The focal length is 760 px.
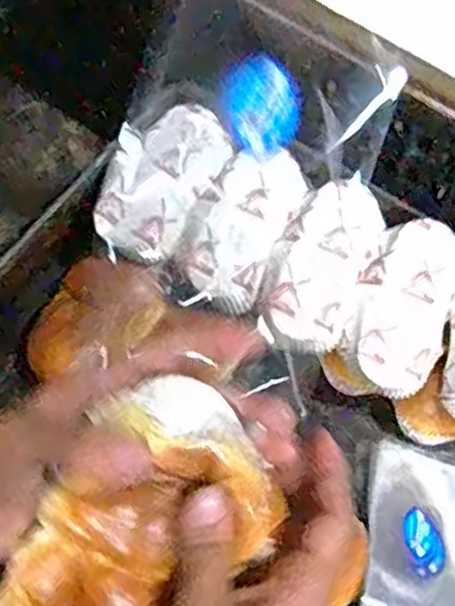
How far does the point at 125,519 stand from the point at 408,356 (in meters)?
0.33

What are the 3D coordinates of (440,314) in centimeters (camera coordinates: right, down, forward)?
(16.7, 0.9, 58.8)

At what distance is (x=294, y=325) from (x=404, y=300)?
8.8cm

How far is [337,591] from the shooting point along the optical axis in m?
0.54

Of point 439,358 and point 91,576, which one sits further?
point 439,358

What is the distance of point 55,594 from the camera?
30.0 cm

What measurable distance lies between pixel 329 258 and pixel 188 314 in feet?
0.40

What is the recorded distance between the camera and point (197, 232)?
0.61 meters

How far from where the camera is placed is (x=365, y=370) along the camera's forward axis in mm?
566

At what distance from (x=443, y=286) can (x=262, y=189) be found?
6.51 inches

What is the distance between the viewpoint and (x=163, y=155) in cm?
63.5

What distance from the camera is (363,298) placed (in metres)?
0.59

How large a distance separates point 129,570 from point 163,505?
0.03 m

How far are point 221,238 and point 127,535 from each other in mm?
339

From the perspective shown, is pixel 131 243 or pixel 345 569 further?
pixel 131 243

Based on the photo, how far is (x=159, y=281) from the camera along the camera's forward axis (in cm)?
61.2

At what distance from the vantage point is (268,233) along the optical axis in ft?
2.02

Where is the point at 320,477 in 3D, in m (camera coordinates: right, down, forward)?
(0.038, 0.071, 0.309)

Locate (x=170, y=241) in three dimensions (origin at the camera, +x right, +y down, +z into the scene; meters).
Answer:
(-0.046, -0.050, 0.620)

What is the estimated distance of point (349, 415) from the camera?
615 millimetres

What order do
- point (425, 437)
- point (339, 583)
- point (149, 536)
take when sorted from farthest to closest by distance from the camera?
point (425, 437) > point (339, 583) > point (149, 536)

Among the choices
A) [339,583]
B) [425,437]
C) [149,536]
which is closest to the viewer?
[149,536]

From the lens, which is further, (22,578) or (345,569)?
(345,569)
